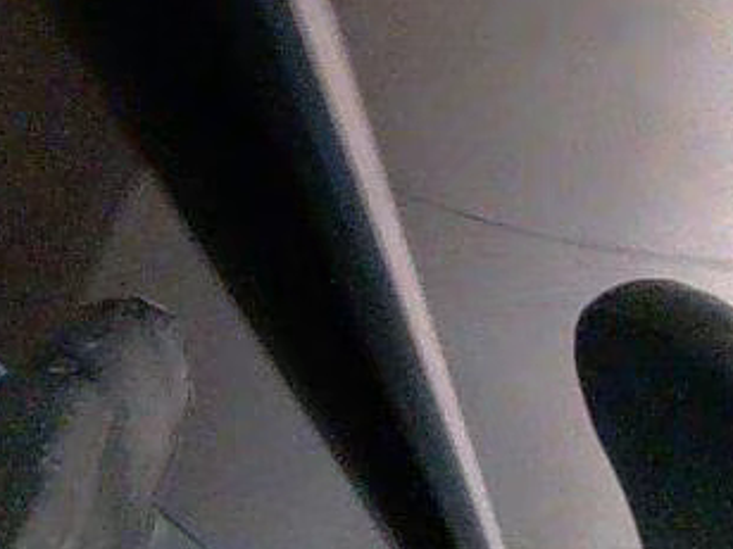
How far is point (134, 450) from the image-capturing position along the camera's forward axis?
3.16 inches

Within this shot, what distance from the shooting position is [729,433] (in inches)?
2.99

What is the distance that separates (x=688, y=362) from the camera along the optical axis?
8.4 cm

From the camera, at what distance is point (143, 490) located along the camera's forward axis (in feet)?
0.272

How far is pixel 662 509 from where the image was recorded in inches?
3.41

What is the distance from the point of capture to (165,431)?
0.301ft

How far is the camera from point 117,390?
0.079m

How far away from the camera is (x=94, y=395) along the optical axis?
76mm

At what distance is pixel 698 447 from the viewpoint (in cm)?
8.0
